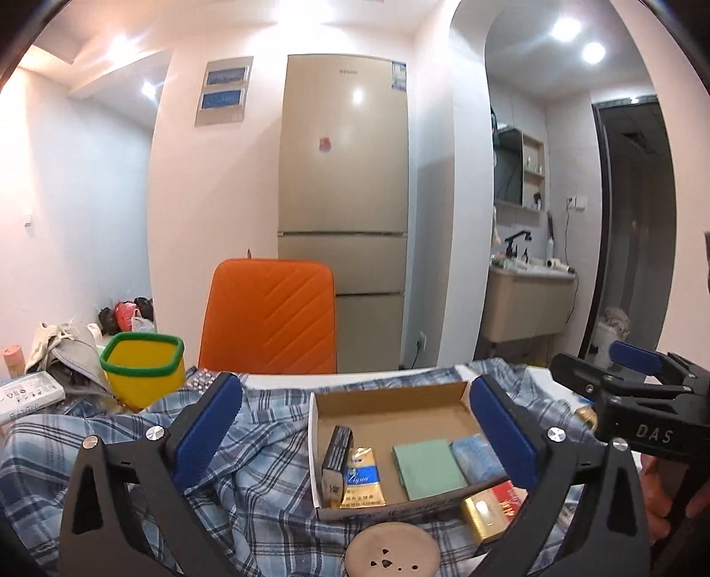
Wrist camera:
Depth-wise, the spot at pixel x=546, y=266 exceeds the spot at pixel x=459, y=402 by 1.23 m.
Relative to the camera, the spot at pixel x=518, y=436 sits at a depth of 0.07 m.
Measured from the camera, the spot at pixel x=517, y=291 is 1.31 m away.
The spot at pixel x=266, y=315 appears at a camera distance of 0.65 m.
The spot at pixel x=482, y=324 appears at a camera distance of 1.47 m.
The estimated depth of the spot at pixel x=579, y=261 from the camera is 1.47 m.
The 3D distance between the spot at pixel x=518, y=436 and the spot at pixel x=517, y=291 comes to 1.50 m.
